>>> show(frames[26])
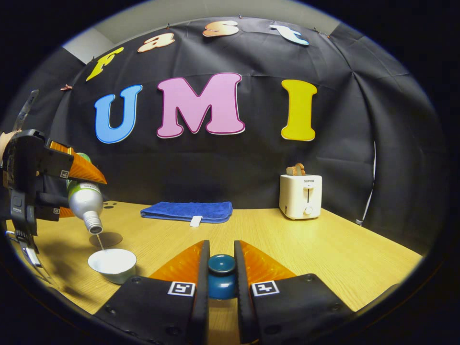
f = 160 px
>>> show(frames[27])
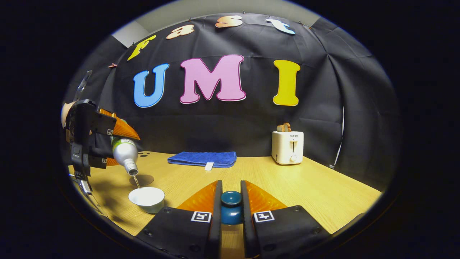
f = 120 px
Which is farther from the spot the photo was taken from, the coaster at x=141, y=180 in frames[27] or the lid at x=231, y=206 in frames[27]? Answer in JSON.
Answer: {"value": "coaster"}
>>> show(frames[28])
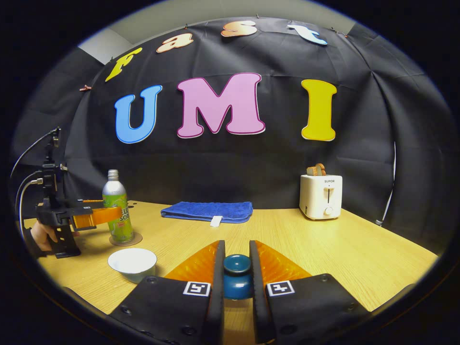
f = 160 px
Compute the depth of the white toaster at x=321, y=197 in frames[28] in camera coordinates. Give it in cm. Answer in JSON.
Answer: {"value_cm": 43.4}
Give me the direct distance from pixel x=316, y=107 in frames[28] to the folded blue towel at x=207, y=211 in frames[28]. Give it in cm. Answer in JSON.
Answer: {"value_cm": 68.1}
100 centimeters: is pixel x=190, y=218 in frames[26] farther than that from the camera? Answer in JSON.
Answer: {"value": false}
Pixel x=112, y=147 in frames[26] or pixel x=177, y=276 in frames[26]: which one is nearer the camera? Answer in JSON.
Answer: {"value": "pixel x=177, y=276 in frames[26]"}
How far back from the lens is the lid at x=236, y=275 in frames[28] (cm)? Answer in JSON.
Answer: {"value_cm": 8.9}
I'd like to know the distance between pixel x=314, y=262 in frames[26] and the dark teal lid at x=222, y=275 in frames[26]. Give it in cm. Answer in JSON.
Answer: {"value_cm": 24.6}
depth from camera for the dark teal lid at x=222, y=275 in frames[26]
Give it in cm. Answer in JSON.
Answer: {"value_cm": 9.0}
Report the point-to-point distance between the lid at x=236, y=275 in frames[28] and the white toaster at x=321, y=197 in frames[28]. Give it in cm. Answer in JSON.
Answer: {"value_cm": 45.5}
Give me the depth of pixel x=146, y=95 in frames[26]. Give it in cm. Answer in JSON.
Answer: {"value_cm": 57.4}
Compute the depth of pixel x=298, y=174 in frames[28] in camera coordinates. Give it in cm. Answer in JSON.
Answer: {"value_cm": 62.5}
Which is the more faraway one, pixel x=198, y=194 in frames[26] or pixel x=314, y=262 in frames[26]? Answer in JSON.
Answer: {"value": "pixel x=198, y=194 in frames[26]"}
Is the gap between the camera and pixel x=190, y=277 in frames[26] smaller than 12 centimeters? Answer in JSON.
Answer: {"value": true}
